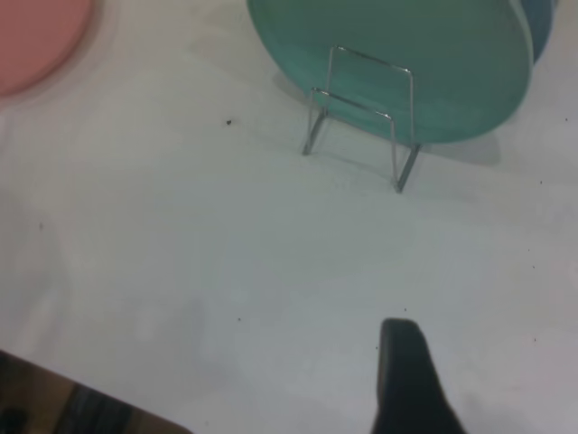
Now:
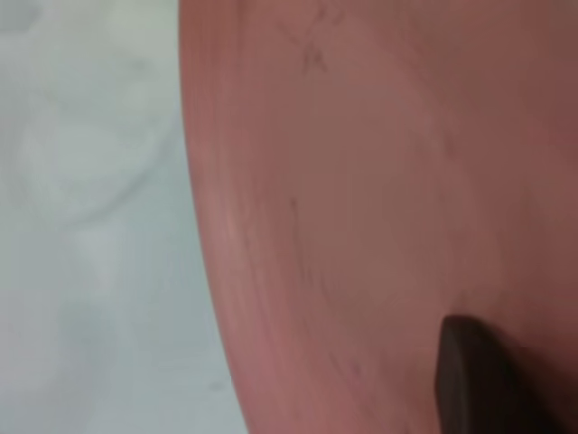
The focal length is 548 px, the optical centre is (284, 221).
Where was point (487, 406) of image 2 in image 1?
on the gripper
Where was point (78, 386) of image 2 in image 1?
[142, 349]
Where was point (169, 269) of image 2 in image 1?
[186, 259]
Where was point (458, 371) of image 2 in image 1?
on the gripper
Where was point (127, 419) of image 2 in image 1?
[182, 361]
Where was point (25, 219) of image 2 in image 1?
[74, 249]
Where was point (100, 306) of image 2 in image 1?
[144, 294]
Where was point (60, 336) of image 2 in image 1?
[121, 320]
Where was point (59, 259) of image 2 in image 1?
[106, 271]
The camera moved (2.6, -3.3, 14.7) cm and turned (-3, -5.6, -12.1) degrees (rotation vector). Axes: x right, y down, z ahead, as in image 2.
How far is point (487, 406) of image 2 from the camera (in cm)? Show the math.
Same point in image 1: it moves with the camera, so can't triangulate
Depth by eye ≈ 8.9 cm
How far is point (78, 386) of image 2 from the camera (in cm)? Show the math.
Same point in image 1: (142, 349)
Lens distortion: small
Corrected for the turn = (142, 349) rotated by (3, 5.6, 12.1) degrees = (179, 291)
Shift in x = 179 − 78 = 101 px
Pixels from centre = 179 − 284 = -105 px
Depth = (focal length × move right − pixels from centre × move ahead) / shift = (548 × 2.6 − (-105) × 14.7) / 101 = (1424.8 − (-1543.5)) / 101 = 2968.3 / 101 = 29.4 cm
